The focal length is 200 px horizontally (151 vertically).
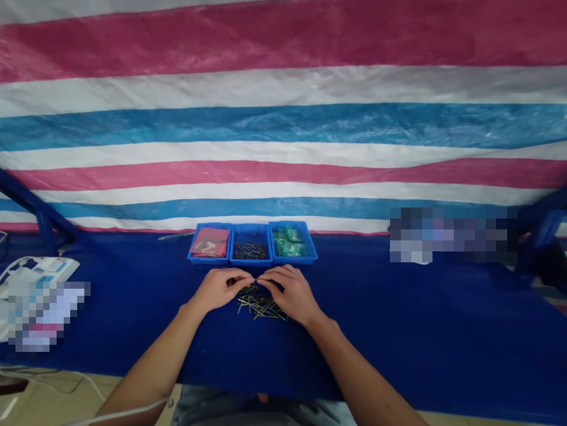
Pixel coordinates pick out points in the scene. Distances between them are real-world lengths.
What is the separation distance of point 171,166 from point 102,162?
5.84 inches

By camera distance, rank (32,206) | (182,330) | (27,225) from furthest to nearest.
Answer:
(27,225) > (32,206) > (182,330)

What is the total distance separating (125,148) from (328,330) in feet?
1.922

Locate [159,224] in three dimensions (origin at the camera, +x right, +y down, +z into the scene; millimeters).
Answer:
(-347, 43, 500)

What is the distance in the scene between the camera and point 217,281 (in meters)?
0.364

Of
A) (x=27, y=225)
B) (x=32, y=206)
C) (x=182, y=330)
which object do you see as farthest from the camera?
(x=27, y=225)

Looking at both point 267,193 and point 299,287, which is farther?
point 267,193

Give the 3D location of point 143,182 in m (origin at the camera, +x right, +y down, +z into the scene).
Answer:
(-0.328, -0.097, 0.410)

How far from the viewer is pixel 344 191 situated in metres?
0.543

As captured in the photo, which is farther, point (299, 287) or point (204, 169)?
point (204, 169)

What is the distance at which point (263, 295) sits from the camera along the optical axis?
1.379 ft

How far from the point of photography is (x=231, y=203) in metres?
0.520

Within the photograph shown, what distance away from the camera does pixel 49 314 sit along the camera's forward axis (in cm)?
28.8

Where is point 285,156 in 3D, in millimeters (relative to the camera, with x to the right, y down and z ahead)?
(-1, -150, 423)

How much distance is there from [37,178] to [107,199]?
0.151 meters

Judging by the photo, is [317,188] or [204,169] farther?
[317,188]

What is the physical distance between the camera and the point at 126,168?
373mm

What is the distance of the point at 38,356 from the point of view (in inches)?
10.62

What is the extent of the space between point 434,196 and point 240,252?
18.48 inches

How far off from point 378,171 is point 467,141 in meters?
0.120

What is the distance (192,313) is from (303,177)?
0.427 meters

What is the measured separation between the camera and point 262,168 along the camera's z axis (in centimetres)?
45.4

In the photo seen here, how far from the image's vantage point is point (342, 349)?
34.2 centimetres
